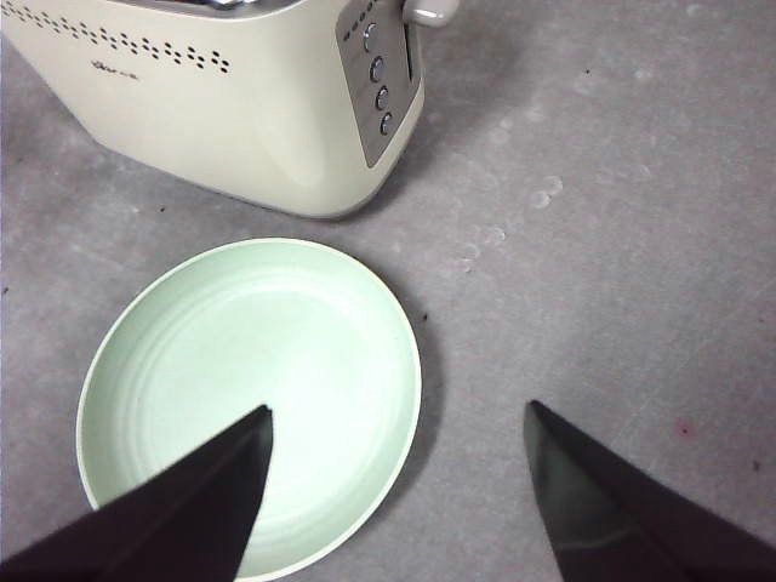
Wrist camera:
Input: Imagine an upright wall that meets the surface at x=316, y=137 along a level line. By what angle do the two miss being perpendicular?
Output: 88°.
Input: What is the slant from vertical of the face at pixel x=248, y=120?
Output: 1°.
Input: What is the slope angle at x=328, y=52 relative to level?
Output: 90°.
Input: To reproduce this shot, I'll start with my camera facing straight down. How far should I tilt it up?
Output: 27°.
